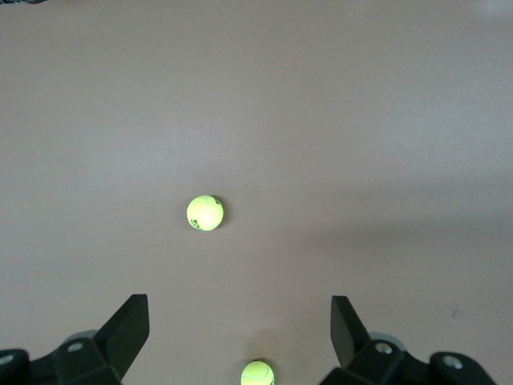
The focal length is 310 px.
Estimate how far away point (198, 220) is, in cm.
57.6
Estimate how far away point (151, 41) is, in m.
0.605
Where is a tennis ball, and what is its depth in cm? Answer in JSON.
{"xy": [205, 212], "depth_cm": 57.5}
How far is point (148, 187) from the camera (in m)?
0.633
